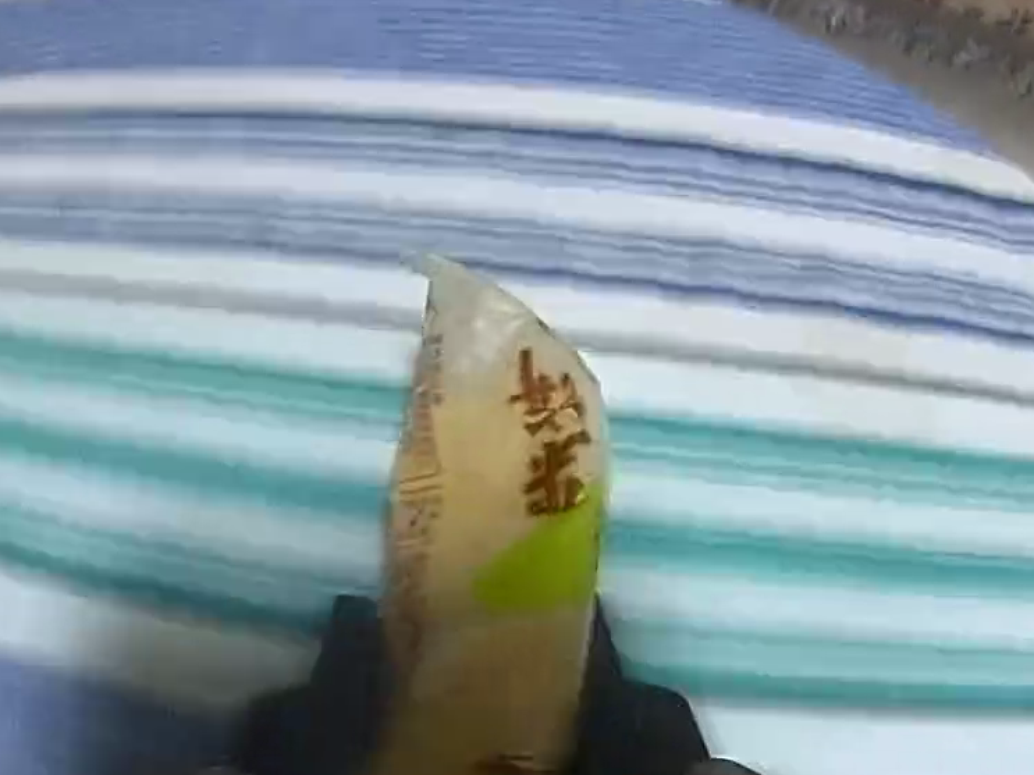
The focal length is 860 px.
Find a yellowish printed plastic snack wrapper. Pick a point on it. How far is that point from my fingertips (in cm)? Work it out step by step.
Where the fingertips would meet: pixel (462, 635), depth ≈ 12.9 cm
Yellowish printed plastic snack wrapper: pixel (503, 541), depth ≈ 10.9 cm
Ahead = object depth − fingertip depth = 10.9 − 12.9 = -2.0 cm
Right of the fingertips ≈ 0.5 cm
Down from the fingertips ≈ -1.8 cm
Straight-line distance = √(ahead² + right² + down²) = √((-2.0)² + 0.5² + (-1.8)²) = 2.7 cm
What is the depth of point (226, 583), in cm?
13.1
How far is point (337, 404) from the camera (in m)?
0.147
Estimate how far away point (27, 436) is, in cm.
14.8
